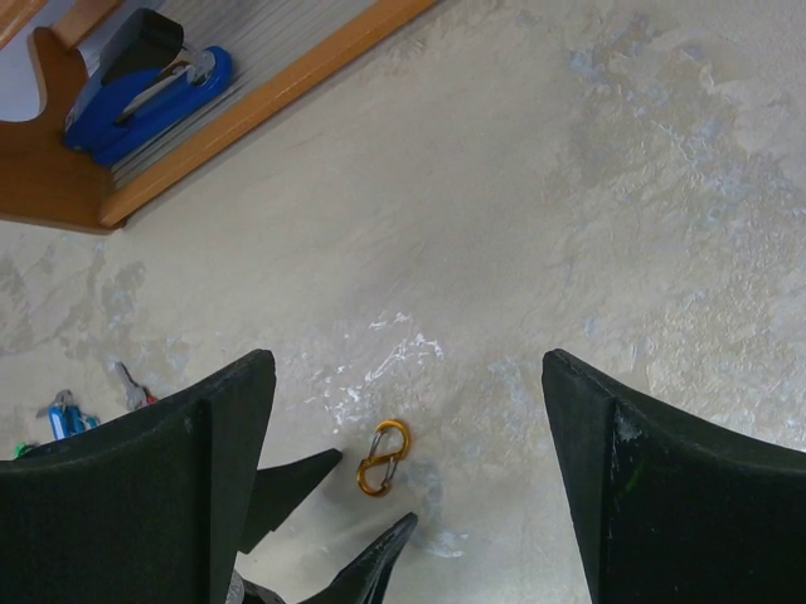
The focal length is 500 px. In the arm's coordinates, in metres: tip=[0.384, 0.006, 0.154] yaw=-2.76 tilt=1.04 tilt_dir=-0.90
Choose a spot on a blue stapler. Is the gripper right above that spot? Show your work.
Blue stapler: at (149, 81)
Spot straight below the gripper: (519, 354)
Error right in the picture ≈ -0.237 m
Error up in the picture ≈ 0.188 m
Picture right, in the arm's axes = (cos(yaw), sin(yaw)) = (cos(-2.76), sin(-2.76)) = (-0.928, -0.372)
Picture up, in the arm's axes = (-sin(yaw), cos(yaw)) = (0.372, -0.928)
Move = error right * picture right + error up * picture up = -0.237 * (-0.928, -0.372) + 0.188 * (0.372, -0.928) = (0.290, -0.086) m
New position = tip + move = (0.384, 0.006) + (0.290, -0.086) = (0.674, -0.080) m
Length of the move = sqrt(0.290^2 + (-0.086)^2) = 0.302 m
Lined up (within 0.02 m)? 0.302 >= 0.02, so no
